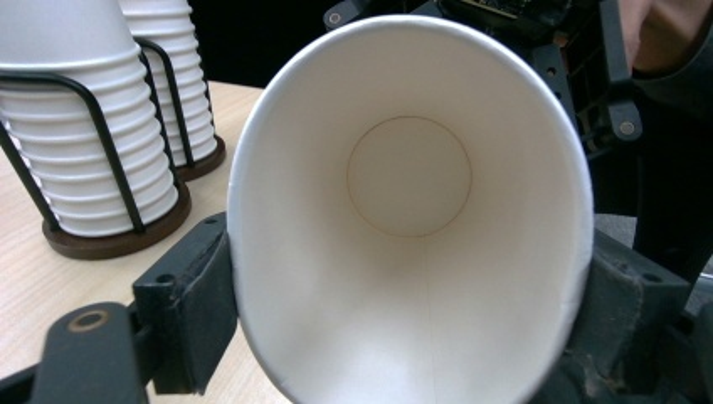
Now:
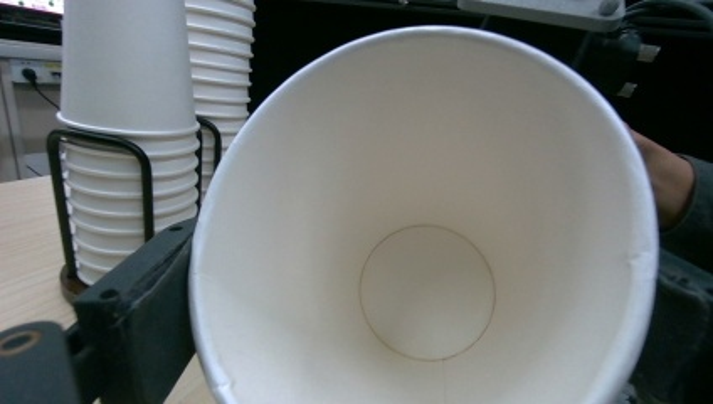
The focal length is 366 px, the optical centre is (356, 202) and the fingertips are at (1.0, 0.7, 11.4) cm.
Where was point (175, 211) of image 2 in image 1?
[141, 146]
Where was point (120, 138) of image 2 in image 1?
[52, 75]
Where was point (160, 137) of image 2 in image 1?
[98, 66]
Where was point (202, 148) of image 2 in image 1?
[151, 74]
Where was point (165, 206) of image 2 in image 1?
[128, 142]
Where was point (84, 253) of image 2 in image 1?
[59, 204]
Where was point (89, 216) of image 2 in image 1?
[49, 165]
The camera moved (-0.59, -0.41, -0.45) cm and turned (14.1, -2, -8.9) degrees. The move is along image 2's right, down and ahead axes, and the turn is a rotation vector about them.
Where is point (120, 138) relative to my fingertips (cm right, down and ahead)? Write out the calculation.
Same point in image 1: (52, 75)
Lens distortion: small
With the camera's turn undone = (52, 75) rotated by (-14.1, 2, 8.9) degrees = (106, 132)
Shift in x = 106 − 120 = -14 px
Pixels from centre = 106 − 356 = -250 px
Depth = (focal length × move right − pixels from centre × move ahead) ÷ shift = (366 × (-0.59) − (-250) × (-0.45)) ÷ (-14) = (-215.94 − 112.5) ÷ (-14) = -328.44 ÷ (-14) = 23.5 cm
Right of the camera ≈ -15.4 cm
Down from the camera ≈ -4.1 cm
From the fingertips = (right, down, depth) − fingertips = (-15.4, -4.1, 23.5) − (1.0, 0.7, 11.4) = (-16.4, -4.8, 12.1) cm
Between the fingers? no
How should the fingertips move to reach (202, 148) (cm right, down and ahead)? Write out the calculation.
Same point in image 1: (151, 74)
Lens distortion: small
With the camera's turn undone = (151, 74) rotated by (-14.1, 2, 8.9) degrees = (193, 143)
Shift in x = 193 − 202 = -9 px, too small to triangulate
Depth by eye ≈ 32.7 cm
Right of the camera = (x − centre x) × depth ÷ focal length = (202 − 356) × 32.7 ÷ 366 = -13.8 cm
Down from the camera = (y − centre y) × depth ÷ focal length = (148 − 202) × 32.7 ÷ 366 = -4.8 cm
From the fingertips = (right, down, depth) − fingertips = (-13.8, -4.8, 32.7) − (1.0, 0.7, 11.4) = (-14.8, -5.5, 21.3) cm
Between the fingers? no
